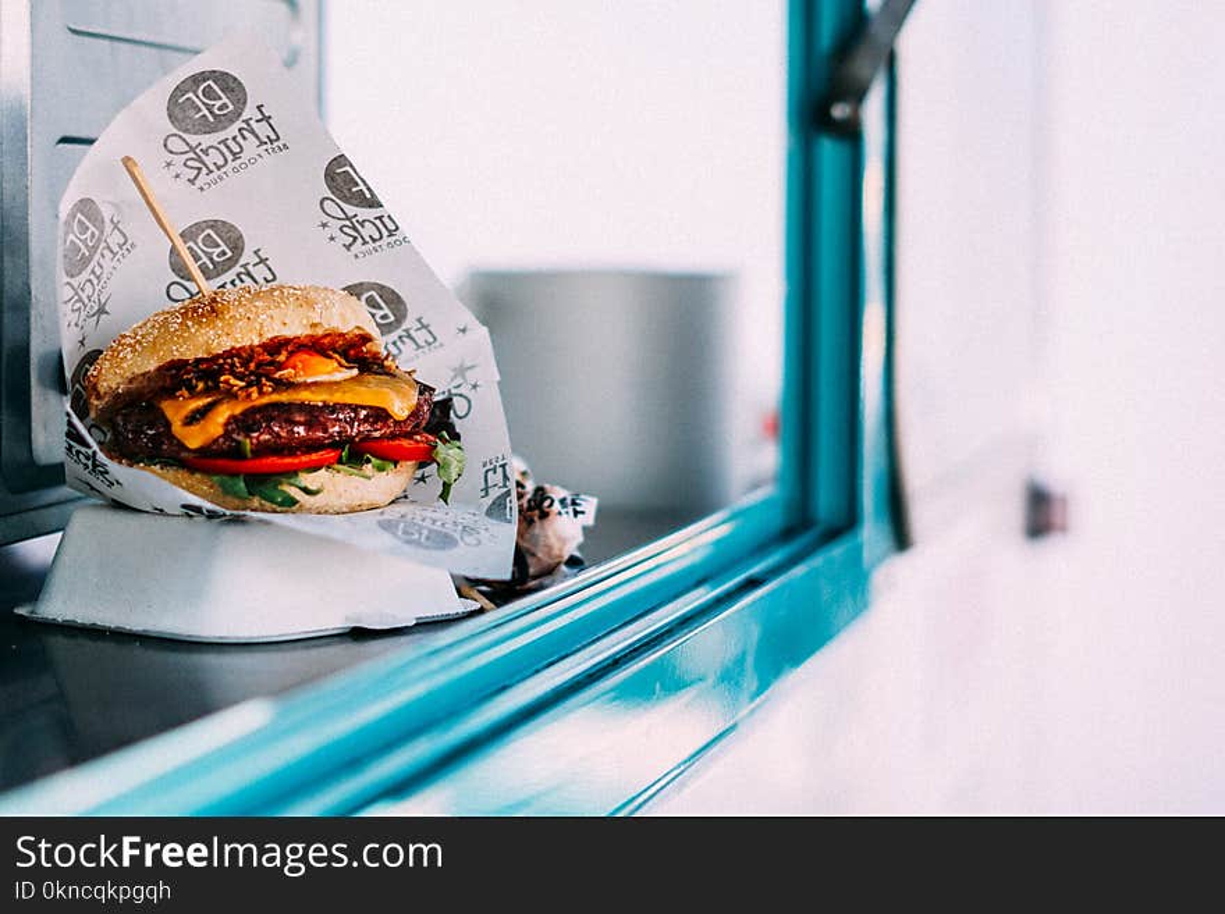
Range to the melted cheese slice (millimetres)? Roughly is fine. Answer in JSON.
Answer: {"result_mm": 732}
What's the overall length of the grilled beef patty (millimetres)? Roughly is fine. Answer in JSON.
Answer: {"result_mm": 116}
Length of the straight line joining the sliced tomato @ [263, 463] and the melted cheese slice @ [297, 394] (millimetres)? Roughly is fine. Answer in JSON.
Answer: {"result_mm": 28}
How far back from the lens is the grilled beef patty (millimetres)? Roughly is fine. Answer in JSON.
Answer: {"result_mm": 724}
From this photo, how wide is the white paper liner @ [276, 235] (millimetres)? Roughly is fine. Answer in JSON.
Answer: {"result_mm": 233}
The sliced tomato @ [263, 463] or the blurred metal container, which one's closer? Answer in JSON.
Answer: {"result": "sliced tomato"}
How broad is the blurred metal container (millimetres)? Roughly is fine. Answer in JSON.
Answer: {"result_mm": 180}
